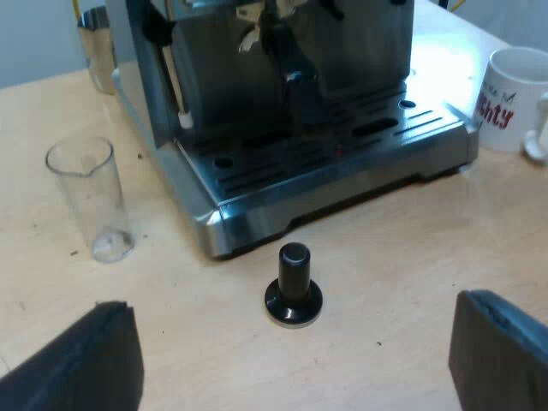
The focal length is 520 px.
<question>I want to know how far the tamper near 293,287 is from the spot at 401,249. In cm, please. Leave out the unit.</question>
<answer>13.6</answer>
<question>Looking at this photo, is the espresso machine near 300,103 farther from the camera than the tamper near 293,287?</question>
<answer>No.</answer>
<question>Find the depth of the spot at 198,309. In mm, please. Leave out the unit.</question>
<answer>445</answer>
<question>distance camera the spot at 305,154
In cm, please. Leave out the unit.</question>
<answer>50.9</answer>
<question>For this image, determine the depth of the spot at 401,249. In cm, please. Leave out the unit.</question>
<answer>49.5</answer>
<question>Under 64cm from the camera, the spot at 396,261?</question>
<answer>Yes.</answer>
